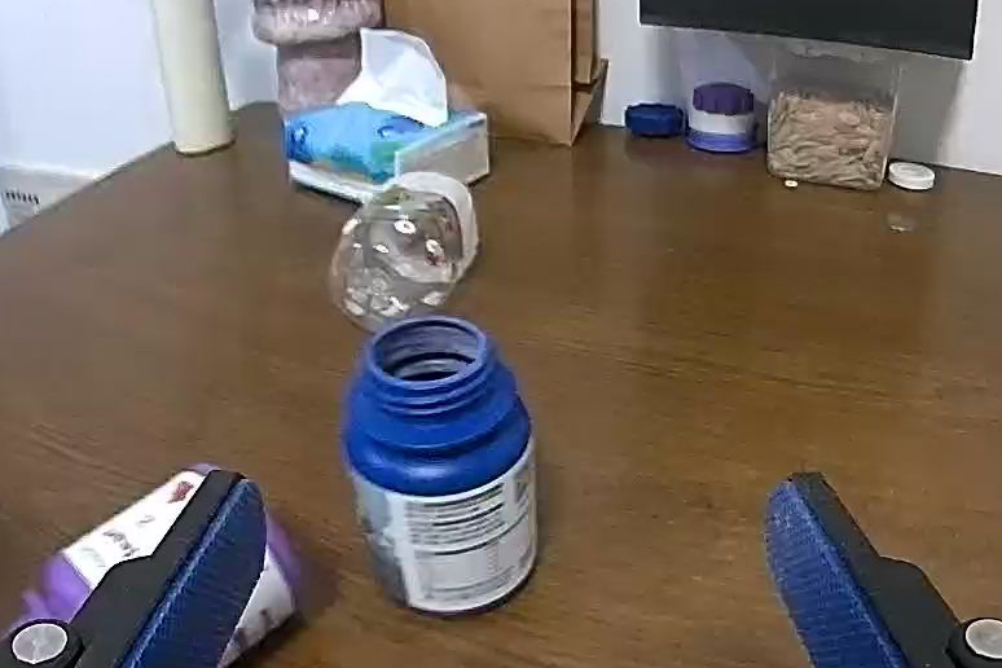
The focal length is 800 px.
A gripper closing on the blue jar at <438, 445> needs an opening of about two inches.
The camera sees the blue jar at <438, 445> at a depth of nine inches.
